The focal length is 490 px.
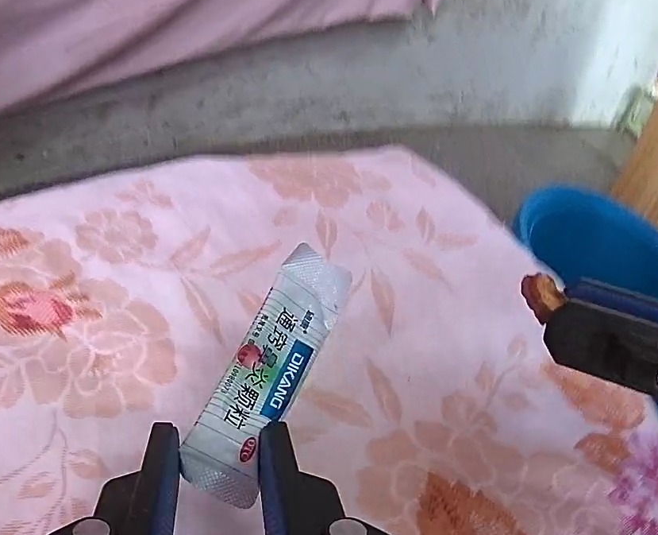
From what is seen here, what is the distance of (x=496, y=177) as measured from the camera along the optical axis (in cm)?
143.8

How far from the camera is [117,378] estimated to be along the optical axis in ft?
0.446

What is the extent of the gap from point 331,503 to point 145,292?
4.42 inches

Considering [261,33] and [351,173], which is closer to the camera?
[351,173]

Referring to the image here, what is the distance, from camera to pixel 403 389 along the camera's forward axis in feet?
0.534

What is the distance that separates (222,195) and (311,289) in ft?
0.303

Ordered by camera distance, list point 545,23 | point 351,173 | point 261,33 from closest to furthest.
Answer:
point 351,173
point 261,33
point 545,23

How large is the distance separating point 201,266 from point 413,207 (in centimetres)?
11.4

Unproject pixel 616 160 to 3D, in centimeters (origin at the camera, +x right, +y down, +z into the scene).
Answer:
(142.6, -53.5, 203.6)

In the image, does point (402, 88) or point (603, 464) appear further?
point (402, 88)

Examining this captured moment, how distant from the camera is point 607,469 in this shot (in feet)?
0.464

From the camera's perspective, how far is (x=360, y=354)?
0.173 metres

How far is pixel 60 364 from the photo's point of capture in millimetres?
132

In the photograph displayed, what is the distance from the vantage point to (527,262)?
0.228m

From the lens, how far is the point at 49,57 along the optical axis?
714 mm

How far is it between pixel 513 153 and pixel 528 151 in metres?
0.110

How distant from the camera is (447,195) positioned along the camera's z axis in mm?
259

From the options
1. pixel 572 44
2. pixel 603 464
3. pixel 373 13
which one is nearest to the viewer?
pixel 603 464

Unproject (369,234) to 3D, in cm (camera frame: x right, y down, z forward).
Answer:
(1.9, -1.5, 22.0)

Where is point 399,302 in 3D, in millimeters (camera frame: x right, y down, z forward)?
(29, 14, 195)

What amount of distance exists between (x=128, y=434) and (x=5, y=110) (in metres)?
0.867

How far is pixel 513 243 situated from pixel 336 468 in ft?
0.519

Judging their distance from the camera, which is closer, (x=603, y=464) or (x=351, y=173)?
(x=603, y=464)
